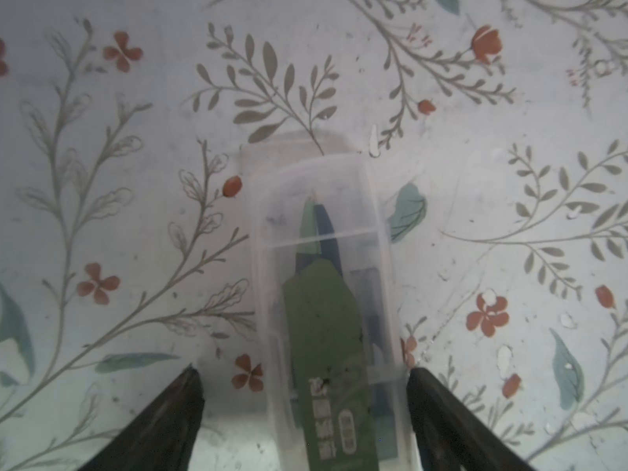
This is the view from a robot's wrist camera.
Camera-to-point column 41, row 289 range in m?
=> I'd estimate 0.091 m.
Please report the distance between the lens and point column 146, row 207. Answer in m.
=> It's roughly 0.092 m from the lens.
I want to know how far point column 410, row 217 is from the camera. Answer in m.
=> 0.097 m.
